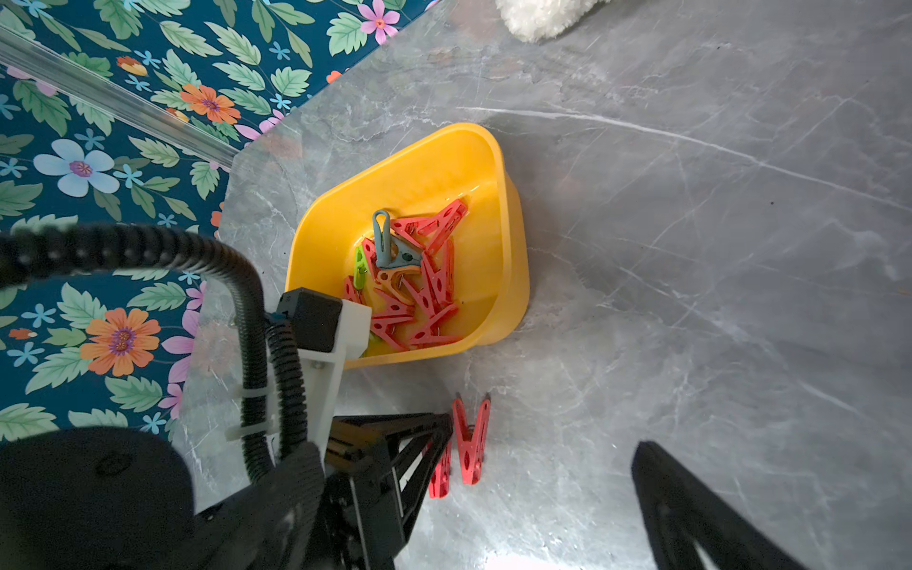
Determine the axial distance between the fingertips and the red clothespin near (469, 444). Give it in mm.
100 millimeters
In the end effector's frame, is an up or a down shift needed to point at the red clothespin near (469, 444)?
down
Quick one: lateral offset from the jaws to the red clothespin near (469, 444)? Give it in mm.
1 millimeter to the left
